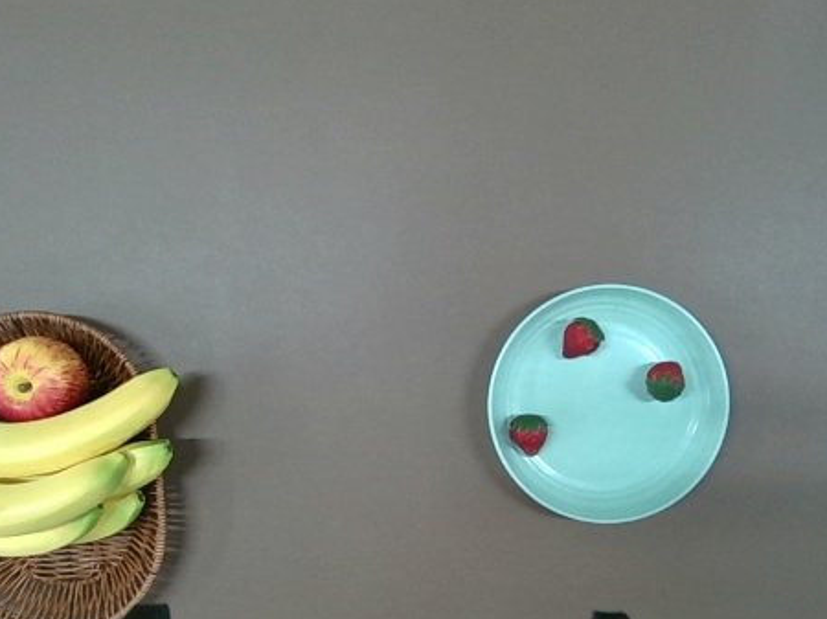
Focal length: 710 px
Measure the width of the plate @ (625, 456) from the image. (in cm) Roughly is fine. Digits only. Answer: 20
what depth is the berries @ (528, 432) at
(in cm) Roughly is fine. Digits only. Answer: 59
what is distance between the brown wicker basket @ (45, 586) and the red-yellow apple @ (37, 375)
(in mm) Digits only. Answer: 204
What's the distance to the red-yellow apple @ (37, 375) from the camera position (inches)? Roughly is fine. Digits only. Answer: 22
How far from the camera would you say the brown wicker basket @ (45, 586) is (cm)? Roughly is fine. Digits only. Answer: 63
